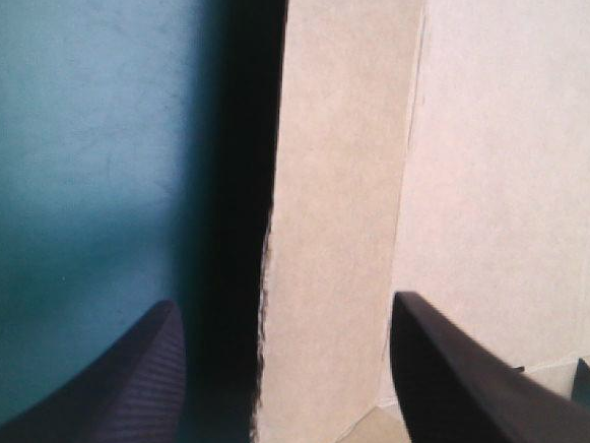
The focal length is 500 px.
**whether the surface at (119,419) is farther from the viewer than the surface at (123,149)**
no

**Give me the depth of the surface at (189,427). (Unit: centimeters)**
around 19.7 centimetres

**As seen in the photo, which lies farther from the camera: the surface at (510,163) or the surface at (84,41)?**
the surface at (510,163)

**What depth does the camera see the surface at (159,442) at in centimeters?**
around 10.0 centimetres

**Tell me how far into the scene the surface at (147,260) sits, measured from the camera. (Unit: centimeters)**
around 17.9 centimetres

